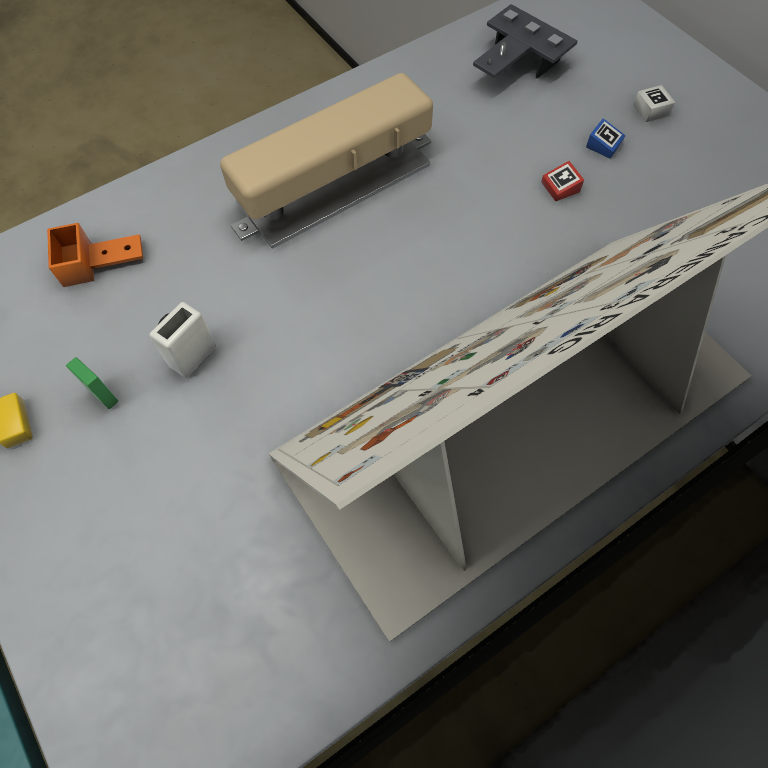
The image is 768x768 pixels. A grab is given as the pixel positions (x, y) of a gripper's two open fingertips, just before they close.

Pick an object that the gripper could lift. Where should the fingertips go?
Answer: [[165, 370], [205, 315]]

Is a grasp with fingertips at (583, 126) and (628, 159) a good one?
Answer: Yes

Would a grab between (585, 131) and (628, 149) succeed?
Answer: Yes

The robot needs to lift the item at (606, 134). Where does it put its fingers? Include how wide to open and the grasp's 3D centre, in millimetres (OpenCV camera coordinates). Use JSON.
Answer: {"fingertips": [[584, 132], [626, 152]], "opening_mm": 55, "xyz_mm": [257, -280, 768]}

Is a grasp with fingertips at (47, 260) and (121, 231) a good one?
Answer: Yes

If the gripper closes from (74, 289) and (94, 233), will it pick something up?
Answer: Yes

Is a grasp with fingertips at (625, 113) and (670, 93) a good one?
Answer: Yes

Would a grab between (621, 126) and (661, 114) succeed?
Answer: No

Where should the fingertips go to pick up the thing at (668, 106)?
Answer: [[637, 86], [660, 132]]

